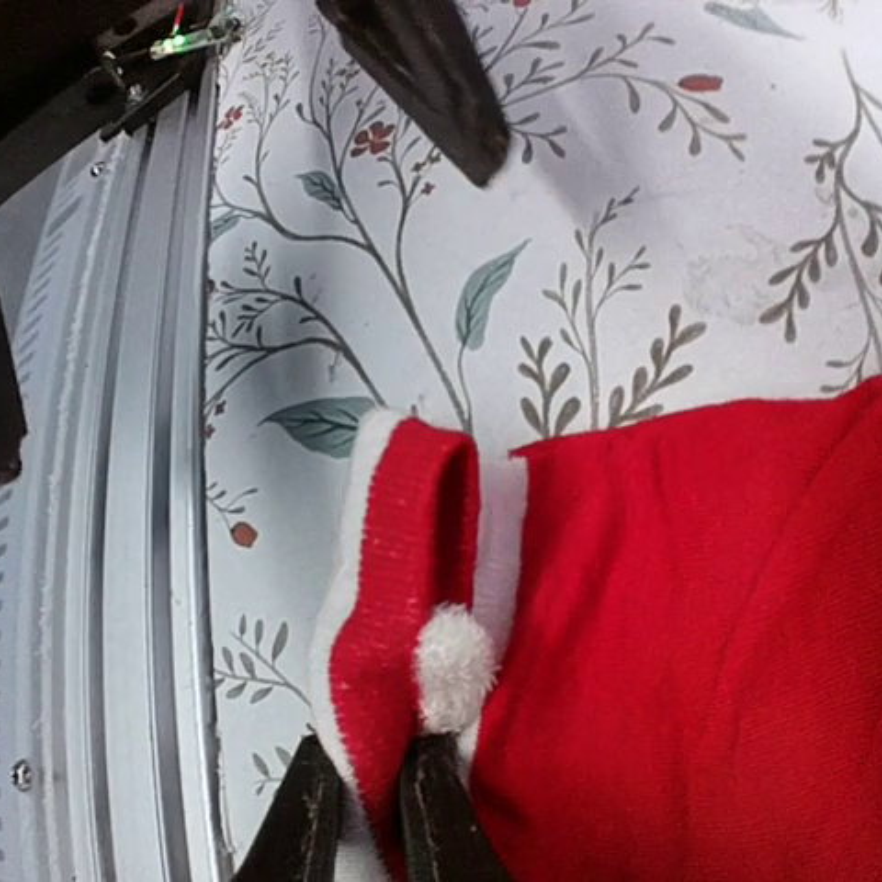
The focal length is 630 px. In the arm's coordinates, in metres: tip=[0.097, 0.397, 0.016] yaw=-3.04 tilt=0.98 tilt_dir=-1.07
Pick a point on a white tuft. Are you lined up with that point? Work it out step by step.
White tuft: pixel (456, 651)
Where the gripper would land if lowered straight down: (371, 757)
Offset right in the image ≈ 0.021 m
Offset up in the image ≈ 0.016 m
Image right, in the arm's axes = (cos(yaw), sin(yaw)) = (cos(-3.04), sin(-3.04)) = (-0.995, -0.101)
Image up, in the arm's axes = (-sin(yaw), cos(yaw)) = (0.101, -0.995)
Move = offset right * image right + offset up * image up = 0.021 * (-0.995, -0.101) + 0.016 * (0.101, -0.995) = (-0.019, -0.018) m
Goal = tip + move = (0.097, 0.397) + (-0.019, -0.018) = (0.078, 0.379) m
Distance to move = sqrt((-0.019)^2 + (-0.018)^2) = 0.026 m
Lined up (within 0.02 m)? 0.026 >= 0.02, so no
